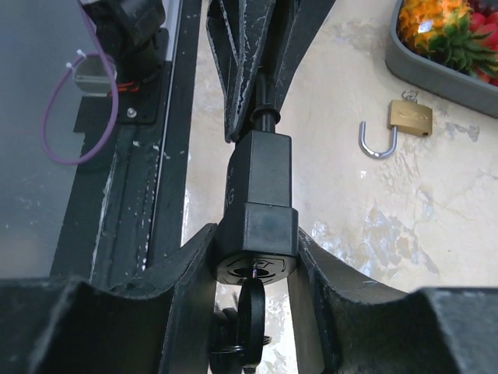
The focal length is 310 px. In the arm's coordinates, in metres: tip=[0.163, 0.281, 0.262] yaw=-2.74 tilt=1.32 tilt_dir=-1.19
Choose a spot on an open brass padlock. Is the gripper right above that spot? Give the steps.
Open brass padlock: pixel (406, 118)
Spot straight below the gripper: (252, 228)
Error right in the picture: about 0.253 m
Error up in the picture: about 0.259 m
Picture right, in the arm's axes = (cos(yaw), sin(yaw)) = (cos(-2.74), sin(-2.74)) = (-0.920, -0.391)
Picture up, in the arm's axes = (-sin(yaw), cos(yaw)) = (0.391, -0.920)
Move = error right * picture right + error up * picture up = 0.253 * (-0.920, -0.391) + 0.259 * (0.391, -0.920) = (-0.131, -0.337) m
Target = tip + move = (0.163, 0.281) + (-0.131, -0.337) = (0.032, -0.056) m
Length of the move = sqrt((-0.131)^2 + (-0.337)^2) = 0.362 m
Lined up (within 0.02 m)? 0.362 >= 0.02, so no
